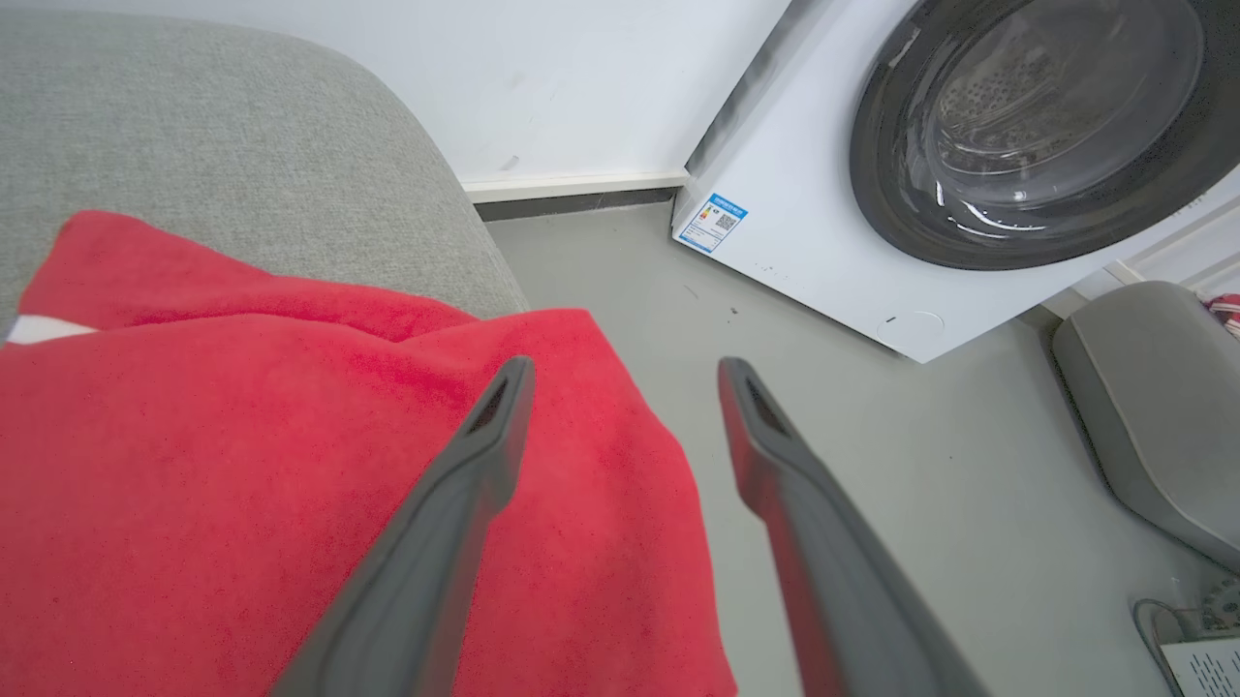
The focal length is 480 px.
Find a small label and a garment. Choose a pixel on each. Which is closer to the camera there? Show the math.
Small label: at (721, 214), depth ≈ 79.8 cm
Garment: at (238, 412), depth ≈ 12.0 cm
Depths: 12.0 < 79.8
Closer: garment
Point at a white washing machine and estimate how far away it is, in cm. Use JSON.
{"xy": [957, 148], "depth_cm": 60.1}
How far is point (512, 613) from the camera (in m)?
0.12
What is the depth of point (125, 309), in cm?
12.7
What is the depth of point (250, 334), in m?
0.13
